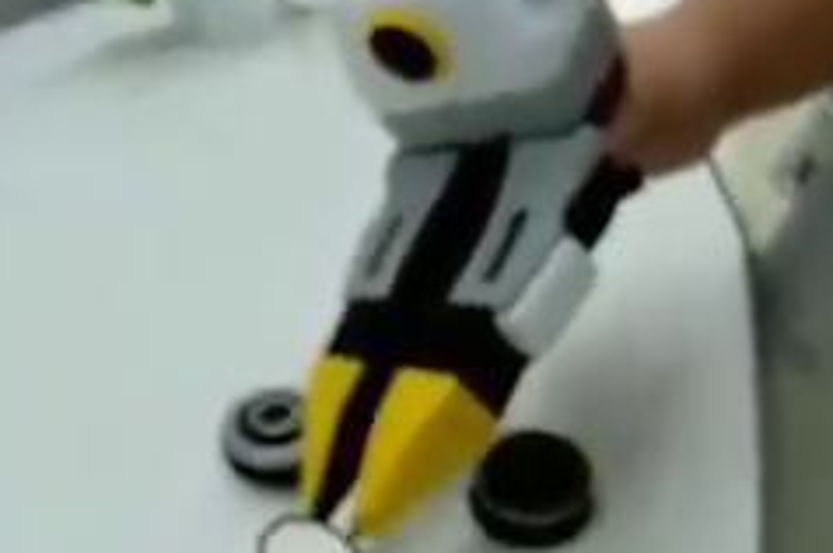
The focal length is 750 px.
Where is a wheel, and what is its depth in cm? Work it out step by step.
Position in the image: (537, 477)
Edge pixels: (474, 490), (593, 490)
Size in the image = 593 - 474 = 119 px
True size ≈ 4.0 cm
Depth = focal length · true size / size in the image = 750 · 4.0 / 119 = 25.2 cm
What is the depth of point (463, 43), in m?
0.20
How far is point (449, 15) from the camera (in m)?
0.19
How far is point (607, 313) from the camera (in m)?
0.35
